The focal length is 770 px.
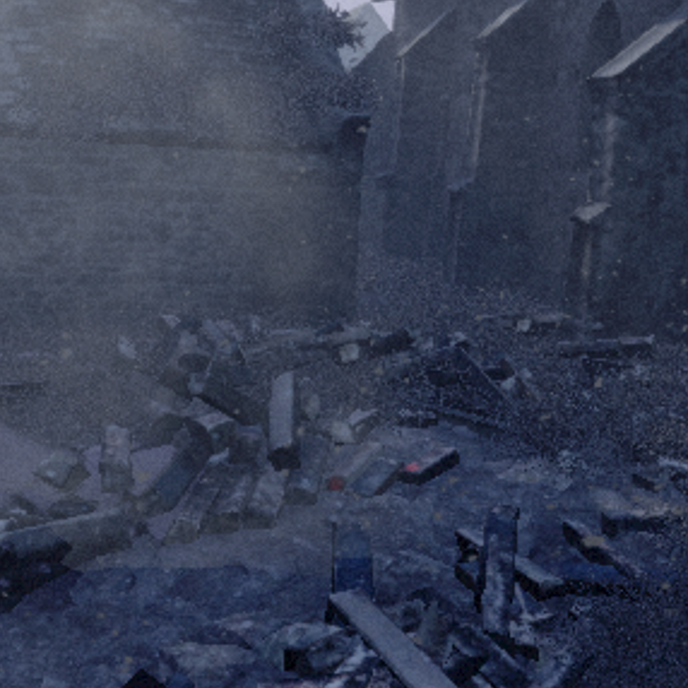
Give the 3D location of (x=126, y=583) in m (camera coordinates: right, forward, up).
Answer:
(-1.34, 5.14, -1.44)

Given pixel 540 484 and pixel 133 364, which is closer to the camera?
pixel 540 484

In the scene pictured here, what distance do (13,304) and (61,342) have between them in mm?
1540

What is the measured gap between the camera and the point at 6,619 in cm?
482

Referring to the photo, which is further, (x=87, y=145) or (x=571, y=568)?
(x=87, y=145)

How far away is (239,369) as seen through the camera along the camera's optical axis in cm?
776

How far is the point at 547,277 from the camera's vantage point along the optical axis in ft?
44.7

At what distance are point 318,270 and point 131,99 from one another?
11.4 feet

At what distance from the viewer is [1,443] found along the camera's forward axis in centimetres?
654

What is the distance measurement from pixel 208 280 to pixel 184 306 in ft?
1.65

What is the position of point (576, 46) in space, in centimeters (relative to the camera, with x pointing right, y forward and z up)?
(396, 1234, 508)

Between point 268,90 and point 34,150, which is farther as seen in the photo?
point 268,90

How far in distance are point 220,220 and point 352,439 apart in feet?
16.3

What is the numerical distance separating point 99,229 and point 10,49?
9.41 feet

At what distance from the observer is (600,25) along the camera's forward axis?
39.2ft

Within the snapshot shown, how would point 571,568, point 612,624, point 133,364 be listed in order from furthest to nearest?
point 133,364 → point 571,568 → point 612,624

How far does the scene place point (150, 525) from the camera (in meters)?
5.82

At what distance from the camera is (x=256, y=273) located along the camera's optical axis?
11.2 metres

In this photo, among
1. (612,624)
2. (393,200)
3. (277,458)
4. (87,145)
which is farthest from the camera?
(393,200)

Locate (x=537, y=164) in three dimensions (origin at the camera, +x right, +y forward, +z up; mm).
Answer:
(3592, 13759, 3357)

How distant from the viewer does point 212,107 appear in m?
10.3

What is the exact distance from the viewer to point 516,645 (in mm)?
4573

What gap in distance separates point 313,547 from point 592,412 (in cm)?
339
